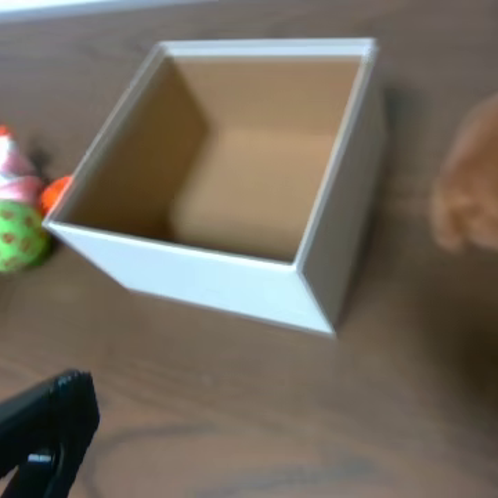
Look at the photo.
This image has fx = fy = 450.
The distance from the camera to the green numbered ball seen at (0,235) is 379 mm.
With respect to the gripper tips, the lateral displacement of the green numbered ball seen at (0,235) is 259 mm to the left.
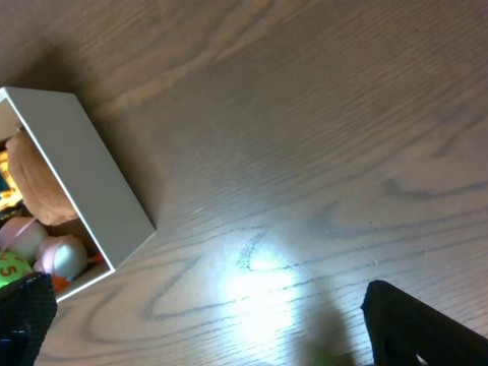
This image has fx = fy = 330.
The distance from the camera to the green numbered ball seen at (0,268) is 335 mm.
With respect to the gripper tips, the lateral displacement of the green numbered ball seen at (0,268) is 212 mm to the left.
